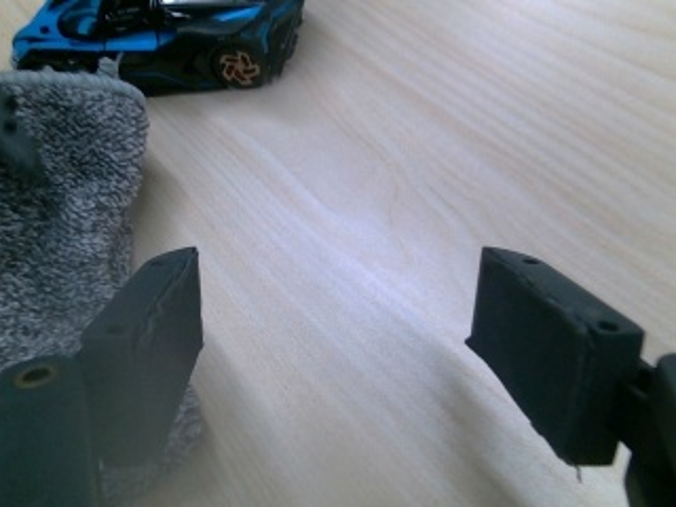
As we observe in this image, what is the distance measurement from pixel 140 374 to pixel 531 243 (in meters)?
0.12

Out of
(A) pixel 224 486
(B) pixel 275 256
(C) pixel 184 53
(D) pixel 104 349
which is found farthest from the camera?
(C) pixel 184 53

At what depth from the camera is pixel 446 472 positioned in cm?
12.1

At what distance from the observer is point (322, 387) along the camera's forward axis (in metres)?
0.13

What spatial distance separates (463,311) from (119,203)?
111 millimetres

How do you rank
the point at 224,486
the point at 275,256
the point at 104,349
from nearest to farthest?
the point at 104,349 → the point at 224,486 → the point at 275,256

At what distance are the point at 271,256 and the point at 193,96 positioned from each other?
92 millimetres

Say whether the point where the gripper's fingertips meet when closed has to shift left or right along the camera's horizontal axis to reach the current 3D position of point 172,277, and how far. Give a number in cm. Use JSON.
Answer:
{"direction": "left", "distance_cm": 2.9}

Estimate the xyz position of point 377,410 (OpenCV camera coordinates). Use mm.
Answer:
(11, 44, 129)

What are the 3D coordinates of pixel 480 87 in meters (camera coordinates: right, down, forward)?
(0.055, -0.064, 0.182)

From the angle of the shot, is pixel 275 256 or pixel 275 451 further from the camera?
pixel 275 256

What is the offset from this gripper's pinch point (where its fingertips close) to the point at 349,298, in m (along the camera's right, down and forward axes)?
(0.004, 0.008, 0.033)

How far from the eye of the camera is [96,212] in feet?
0.45

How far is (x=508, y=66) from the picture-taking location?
185 mm

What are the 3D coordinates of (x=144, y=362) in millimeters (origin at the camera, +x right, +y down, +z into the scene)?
(-29, 16, 66)

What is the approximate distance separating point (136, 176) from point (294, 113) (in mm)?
71

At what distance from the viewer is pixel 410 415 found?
12.8 centimetres

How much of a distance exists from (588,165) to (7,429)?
0.562ft

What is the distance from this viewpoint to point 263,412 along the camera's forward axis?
0.13 m

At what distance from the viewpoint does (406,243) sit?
15.3 cm

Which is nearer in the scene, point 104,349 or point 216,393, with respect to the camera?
point 104,349

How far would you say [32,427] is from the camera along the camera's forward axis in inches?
1.96

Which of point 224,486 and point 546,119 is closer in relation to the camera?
point 224,486

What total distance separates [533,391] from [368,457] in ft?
0.19

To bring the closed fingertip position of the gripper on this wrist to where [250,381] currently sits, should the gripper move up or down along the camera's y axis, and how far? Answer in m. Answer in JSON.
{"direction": "down", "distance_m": 0.032}

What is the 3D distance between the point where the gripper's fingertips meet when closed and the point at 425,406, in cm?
4.6

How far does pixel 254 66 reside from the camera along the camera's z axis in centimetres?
18.6
